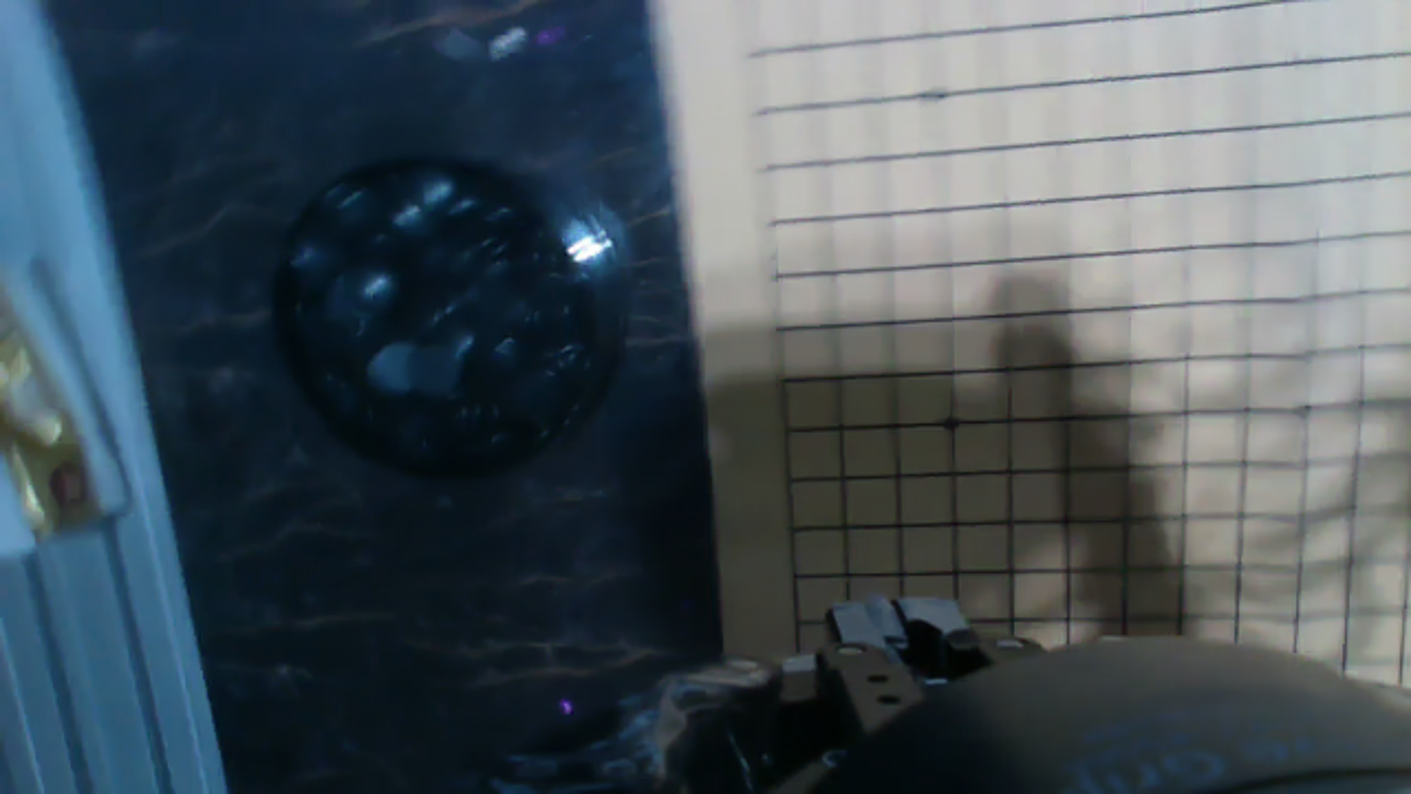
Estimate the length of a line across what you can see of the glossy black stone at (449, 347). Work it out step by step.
Actual size: about 12.0 cm
Opposite edges: (449, 164), (449, 473)
Size in pixels = 473 - 164 = 309 px
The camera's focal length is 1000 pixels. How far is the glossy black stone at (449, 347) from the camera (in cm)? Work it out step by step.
Distance = focal length * actual size / size in pixels = 1000 * 12.0 / 309 = 38.8 cm
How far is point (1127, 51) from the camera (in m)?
0.39
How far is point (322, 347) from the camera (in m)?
0.39
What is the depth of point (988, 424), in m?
0.43
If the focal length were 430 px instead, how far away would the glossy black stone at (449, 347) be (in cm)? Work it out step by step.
Distance = focal length * actual size / size in pixels = 430 * 12.0 / 309 = 16.7 cm
